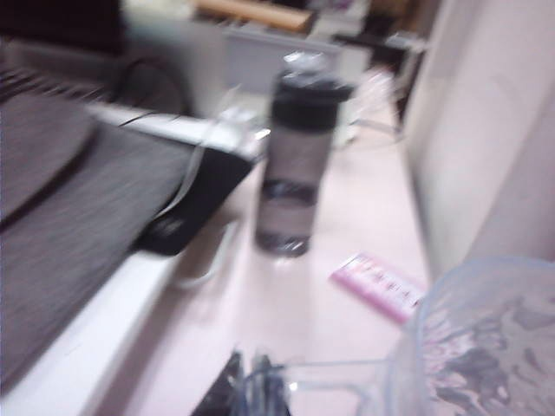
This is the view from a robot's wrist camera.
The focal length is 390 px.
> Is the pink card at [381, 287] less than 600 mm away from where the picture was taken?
Yes.
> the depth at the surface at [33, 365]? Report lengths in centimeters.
I'd estimate 24.2 cm.
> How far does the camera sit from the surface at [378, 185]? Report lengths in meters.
The surface at [378, 185] sits about 0.615 m away.
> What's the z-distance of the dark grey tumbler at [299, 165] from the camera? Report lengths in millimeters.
Roughly 392 mm from the viewpoint.
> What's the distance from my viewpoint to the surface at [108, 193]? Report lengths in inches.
Looks like 14.7 in.
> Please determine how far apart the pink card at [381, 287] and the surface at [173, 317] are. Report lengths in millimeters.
Close to 211 mm.
